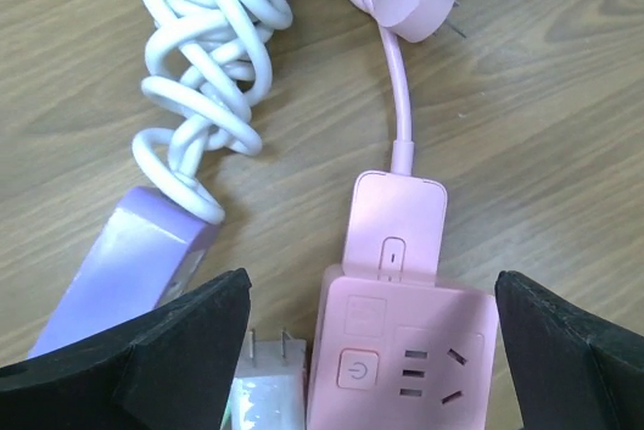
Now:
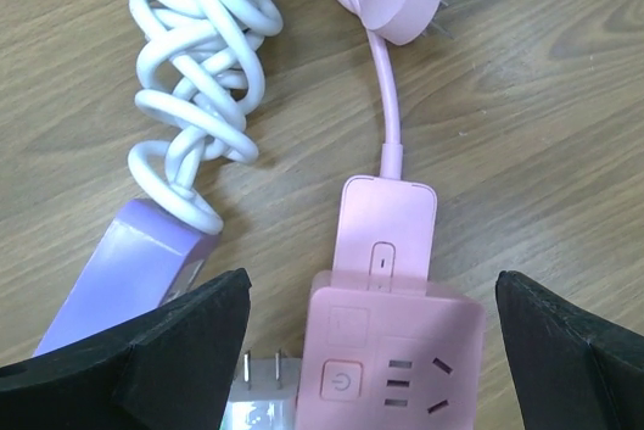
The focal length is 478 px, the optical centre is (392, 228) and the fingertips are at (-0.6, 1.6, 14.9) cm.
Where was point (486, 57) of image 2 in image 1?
[484, 40]
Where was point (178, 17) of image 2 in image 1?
[189, 6]
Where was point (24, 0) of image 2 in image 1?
out of view
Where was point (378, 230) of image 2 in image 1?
[388, 225]
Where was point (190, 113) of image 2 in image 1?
[196, 102]
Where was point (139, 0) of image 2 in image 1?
out of view
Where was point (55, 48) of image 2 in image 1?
[53, 29]
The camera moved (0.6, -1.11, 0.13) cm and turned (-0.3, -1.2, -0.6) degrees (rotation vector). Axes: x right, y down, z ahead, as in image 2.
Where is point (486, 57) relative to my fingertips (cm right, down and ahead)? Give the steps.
Same point in image 1: (484, 40)
Lens distortion: small
With the camera's turn undone = (484, 40) rotated by (0.3, 1.2, 0.6) degrees = (497, 37)
Disparity in y = 37 - 57 = -20 px
Pixels from centre = 37 - 228 = -191 px
Depth = (focal length * move down - pixels from centre * move ahead) / disparity = (478 * (-1.11) - (-191) * 0.13) / (-20) = (-530.58 - (-24.83)) / (-20) = -505.75 / (-20) = 25.3 cm
Right of the camera = (x - centre x) * depth / focal length = (486 - 392) * 25.3 / 478 = 5.0 cm
Down from the camera = (y - centre y) * depth / focal length = (57 - 228) * 25.3 / 478 = -9.1 cm
From the fingertips = (right, down, depth) - fingertips = (5.0, -9.1, 25.3) - (-0.6, 1.6, 14.9) = (5.6, -10.7, 10.4) cm
Between the fingers? no
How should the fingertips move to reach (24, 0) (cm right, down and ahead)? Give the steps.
Same point in image 1: out of view, so can't triangulate
Estimated depth ~ 22.2 cm
Right of the camera ~ -17.3 cm
Down from the camera ~ -10.7 cm
From the fingertips = (right, down, depth) - fingertips = (-17.3, -10.7, 22.2) - (-0.6, 1.6, 14.9) = (-16.7, -12.3, 7.3) cm
Between the fingers? no
